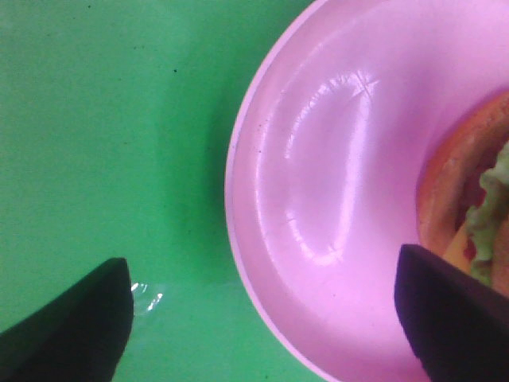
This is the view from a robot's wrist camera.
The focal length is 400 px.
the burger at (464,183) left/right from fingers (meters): 0.097 to the right
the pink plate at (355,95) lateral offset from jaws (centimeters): 4.8 to the right
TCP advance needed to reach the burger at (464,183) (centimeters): 6.7
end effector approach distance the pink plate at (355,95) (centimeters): 8.1
